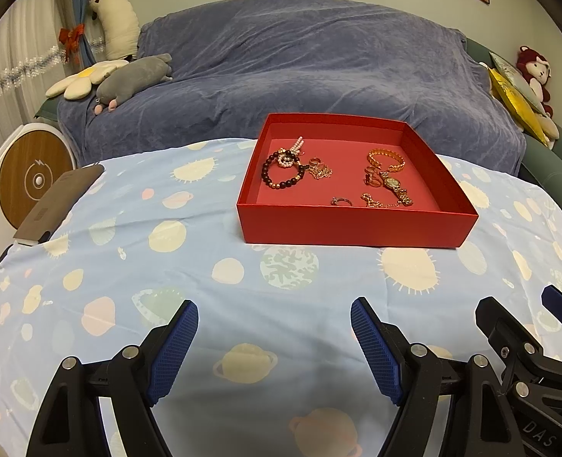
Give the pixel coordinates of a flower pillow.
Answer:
(86, 77)

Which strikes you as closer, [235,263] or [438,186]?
[235,263]

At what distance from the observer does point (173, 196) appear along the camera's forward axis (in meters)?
0.289

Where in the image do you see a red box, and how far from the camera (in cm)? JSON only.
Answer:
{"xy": [355, 223], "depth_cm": 20.3}

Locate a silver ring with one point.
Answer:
(341, 202)

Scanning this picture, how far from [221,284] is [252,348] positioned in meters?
0.065

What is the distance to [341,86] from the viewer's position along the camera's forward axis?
71.3cm

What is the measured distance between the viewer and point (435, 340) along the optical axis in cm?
15.3

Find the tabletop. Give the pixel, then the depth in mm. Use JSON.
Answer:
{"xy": [198, 275], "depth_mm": 207}

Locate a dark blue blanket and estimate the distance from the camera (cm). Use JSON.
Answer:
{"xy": [294, 60], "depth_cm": 90.8}

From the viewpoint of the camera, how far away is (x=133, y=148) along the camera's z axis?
806mm

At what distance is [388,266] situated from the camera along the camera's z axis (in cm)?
20.9

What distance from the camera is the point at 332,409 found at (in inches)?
4.92

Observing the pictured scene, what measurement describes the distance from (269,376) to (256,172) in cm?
21.5

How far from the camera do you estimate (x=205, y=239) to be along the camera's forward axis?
238 millimetres

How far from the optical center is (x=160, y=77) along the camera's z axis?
0.936 meters

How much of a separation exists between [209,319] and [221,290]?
0.029m

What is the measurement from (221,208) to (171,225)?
62 mm

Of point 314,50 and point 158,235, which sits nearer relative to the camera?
point 158,235

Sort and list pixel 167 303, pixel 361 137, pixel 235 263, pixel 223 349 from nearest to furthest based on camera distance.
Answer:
1. pixel 223 349
2. pixel 167 303
3. pixel 235 263
4. pixel 361 137

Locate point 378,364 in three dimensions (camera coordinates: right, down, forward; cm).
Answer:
(3.8, 5.1, 7.5)

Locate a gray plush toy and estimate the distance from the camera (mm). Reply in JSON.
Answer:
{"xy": [132, 80], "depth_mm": 791}

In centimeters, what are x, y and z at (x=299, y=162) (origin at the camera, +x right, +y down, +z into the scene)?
(2.6, -9.2, 32.1)
